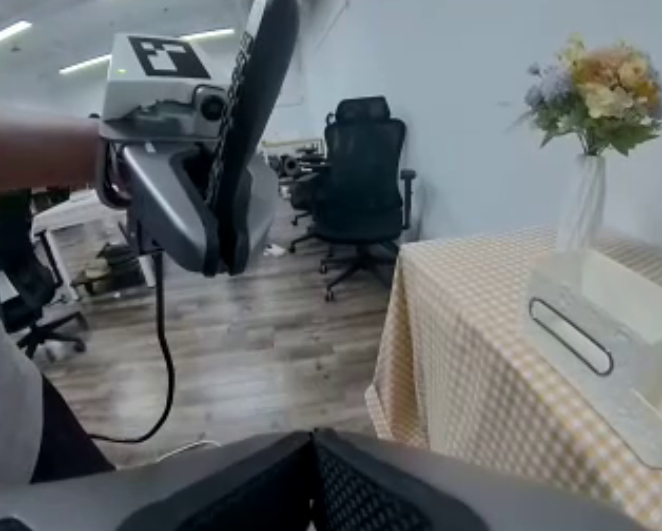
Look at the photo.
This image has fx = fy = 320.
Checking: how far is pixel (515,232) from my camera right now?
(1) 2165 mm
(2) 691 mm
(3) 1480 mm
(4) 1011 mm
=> 2
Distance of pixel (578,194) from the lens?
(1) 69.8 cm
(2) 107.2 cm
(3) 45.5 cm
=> 3
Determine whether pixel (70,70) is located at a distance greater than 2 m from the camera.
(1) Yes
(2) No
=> 1
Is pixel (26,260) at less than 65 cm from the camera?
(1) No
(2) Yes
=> 1
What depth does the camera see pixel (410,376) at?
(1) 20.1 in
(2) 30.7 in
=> 2
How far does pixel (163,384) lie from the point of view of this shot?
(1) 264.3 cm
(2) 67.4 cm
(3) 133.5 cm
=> 3
